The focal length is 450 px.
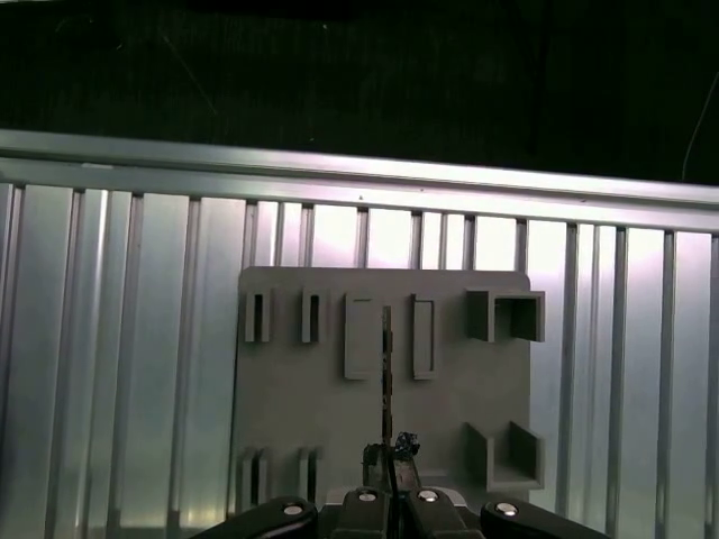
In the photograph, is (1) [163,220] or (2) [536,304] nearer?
(2) [536,304]

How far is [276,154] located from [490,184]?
15.6cm

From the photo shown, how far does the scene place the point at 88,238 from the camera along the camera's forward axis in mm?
301

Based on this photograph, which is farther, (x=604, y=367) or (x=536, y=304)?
(x=604, y=367)

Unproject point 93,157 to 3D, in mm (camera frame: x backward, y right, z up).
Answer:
(-304, -184, 80)

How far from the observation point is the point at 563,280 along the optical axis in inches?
12.99

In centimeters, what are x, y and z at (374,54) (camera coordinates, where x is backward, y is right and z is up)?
(-113.0, 3.8, 56.2)

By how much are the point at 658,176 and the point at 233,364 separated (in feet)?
4.315

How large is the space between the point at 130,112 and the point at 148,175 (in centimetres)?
93.1

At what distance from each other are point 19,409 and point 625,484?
0.432 meters

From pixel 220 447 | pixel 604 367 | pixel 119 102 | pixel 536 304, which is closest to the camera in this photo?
pixel 536 304

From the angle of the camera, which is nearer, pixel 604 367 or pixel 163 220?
pixel 163 220

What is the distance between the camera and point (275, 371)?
0.303 m

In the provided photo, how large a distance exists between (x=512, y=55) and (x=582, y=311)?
1055mm

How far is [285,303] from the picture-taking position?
30.3cm

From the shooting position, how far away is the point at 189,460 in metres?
0.303

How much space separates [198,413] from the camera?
30.3 centimetres

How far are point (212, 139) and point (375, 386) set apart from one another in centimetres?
96.0

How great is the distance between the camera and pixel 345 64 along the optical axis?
112.2 cm

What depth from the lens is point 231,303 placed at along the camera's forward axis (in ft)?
1.008

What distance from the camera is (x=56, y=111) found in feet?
3.476

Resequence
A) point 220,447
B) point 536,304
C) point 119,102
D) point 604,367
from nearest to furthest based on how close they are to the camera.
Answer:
point 536,304
point 220,447
point 604,367
point 119,102

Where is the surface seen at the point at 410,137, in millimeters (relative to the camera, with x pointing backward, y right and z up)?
(-1132, 129, 349)
